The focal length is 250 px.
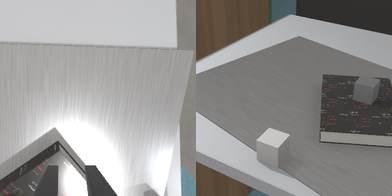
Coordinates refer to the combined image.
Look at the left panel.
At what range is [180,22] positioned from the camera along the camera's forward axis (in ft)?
2.69

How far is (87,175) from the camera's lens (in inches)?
5.80

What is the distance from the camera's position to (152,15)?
31.3 cm

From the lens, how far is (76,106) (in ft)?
1.10

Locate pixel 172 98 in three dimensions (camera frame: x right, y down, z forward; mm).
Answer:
(103, 0, 363)

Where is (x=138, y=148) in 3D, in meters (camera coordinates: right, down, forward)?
(0.060, 0.074, 0.383)

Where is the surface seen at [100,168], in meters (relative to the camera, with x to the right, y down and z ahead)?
(0.003, 0.106, 0.382)

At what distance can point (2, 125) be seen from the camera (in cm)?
32.1

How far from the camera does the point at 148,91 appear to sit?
35.0 centimetres

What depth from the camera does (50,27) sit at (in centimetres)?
29.0

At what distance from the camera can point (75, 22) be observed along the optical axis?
0.29m

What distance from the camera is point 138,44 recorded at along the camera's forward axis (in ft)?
1.06
